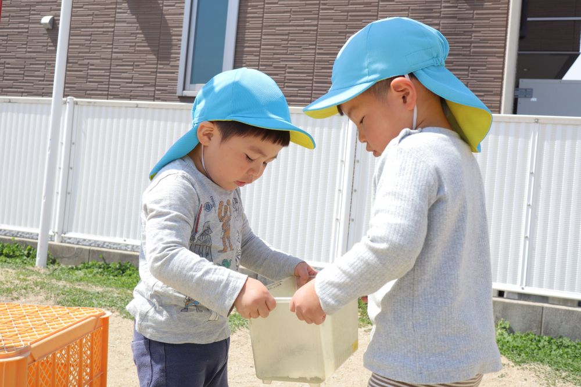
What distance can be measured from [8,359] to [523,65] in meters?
10.2

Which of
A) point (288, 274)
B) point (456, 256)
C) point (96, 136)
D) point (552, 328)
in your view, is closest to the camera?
point (456, 256)

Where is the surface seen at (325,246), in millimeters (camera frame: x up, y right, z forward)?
(-512, 340, 5480)

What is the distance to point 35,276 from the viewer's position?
5609 mm

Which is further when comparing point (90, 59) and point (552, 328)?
point (90, 59)

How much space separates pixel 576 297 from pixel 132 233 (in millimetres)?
4406

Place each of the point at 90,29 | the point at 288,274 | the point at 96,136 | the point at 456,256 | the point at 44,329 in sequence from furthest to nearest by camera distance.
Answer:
the point at 90,29, the point at 96,136, the point at 288,274, the point at 44,329, the point at 456,256

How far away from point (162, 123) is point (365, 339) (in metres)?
3.26

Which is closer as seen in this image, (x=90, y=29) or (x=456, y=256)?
(x=456, y=256)

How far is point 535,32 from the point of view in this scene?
907 cm

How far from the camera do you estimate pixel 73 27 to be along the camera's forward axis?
7.70 metres

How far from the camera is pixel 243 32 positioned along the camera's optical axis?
22.9 feet

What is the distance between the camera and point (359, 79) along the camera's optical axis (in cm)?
153

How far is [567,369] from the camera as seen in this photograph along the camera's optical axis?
3844 mm

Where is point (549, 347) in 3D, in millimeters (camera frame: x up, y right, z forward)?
(-1188, 2001, 4367)

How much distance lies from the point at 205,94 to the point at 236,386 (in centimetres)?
210

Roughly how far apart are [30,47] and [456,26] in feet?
18.9

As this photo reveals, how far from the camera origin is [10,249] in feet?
21.7

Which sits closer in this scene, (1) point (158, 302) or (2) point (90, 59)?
(1) point (158, 302)

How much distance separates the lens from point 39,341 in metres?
1.49

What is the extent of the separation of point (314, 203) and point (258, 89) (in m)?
3.79

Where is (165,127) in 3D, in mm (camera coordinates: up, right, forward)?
(715, -1351, 6109)

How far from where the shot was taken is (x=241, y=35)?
23.0 ft
